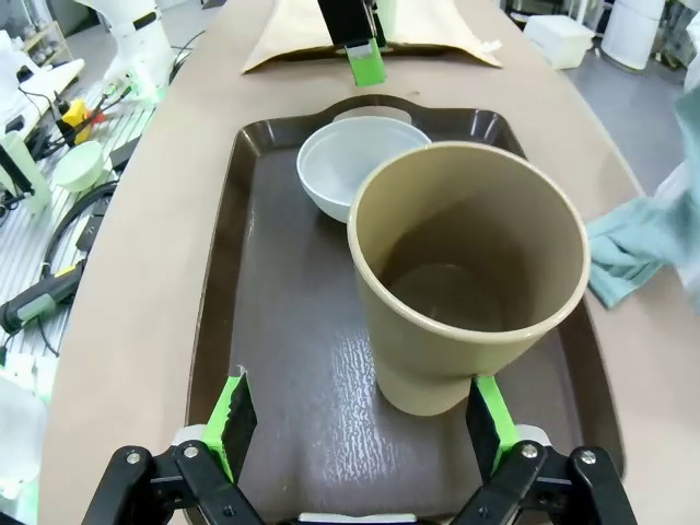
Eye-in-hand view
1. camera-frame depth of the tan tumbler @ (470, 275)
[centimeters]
21.3
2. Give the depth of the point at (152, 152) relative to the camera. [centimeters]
42.7
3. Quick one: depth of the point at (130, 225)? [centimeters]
36.3
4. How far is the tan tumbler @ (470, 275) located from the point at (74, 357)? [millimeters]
330
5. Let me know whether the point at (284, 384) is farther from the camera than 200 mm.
yes
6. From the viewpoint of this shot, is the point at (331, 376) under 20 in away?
yes
